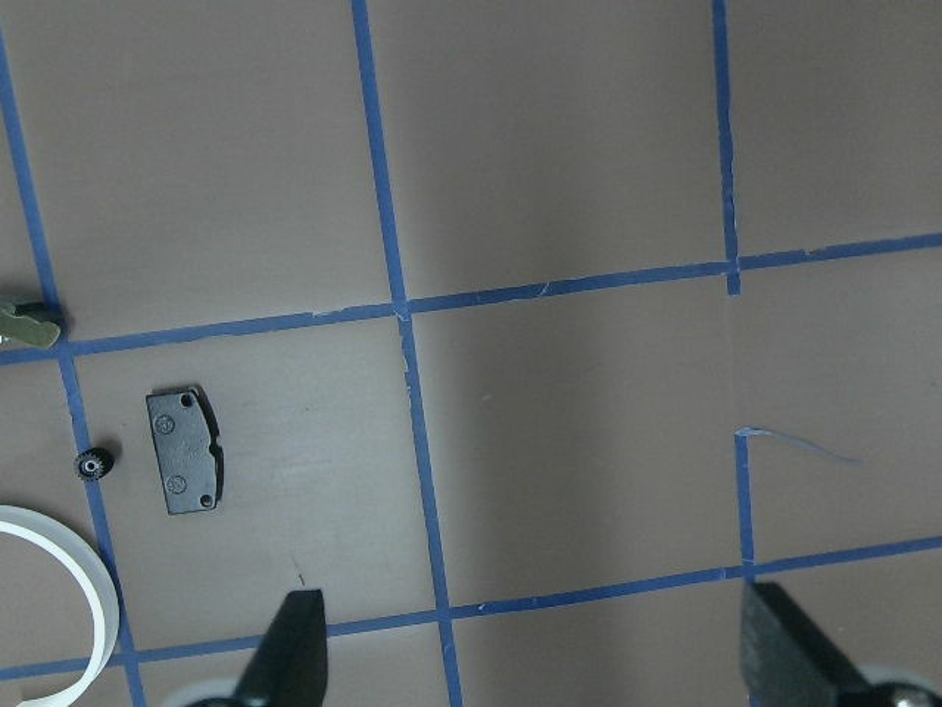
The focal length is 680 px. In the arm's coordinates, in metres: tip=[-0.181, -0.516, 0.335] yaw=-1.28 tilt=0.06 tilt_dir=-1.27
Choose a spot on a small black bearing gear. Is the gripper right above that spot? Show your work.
Small black bearing gear: pixel (93, 463)
Going straight down, the gripper lands at: (467, 383)
Error right in the picture: about -0.263 m
Error up in the picture: about -0.045 m
Picture right, in the arm's axes = (cos(yaw), sin(yaw)) = (cos(-1.28), sin(-1.28)) = (0.287, -0.958)
Picture up, in the arm's axes = (-sin(yaw), cos(yaw)) = (0.958, 0.287)
Move = error right * picture right + error up * picture up = -0.263 * (0.287, -0.958) + (-0.045) * (0.958, 0.287) = (-0.119, 0.239) m
New position = tip + move = (-0.181, -0.516) + (-0.119, 0.239) = (-0.300, -0.277) m
Distance to move = sqrt((-0.119)^2 + 0.239^2) = 0.267 m
Lined up (within 0.02 m)? 0.267 >= 0.02, so no
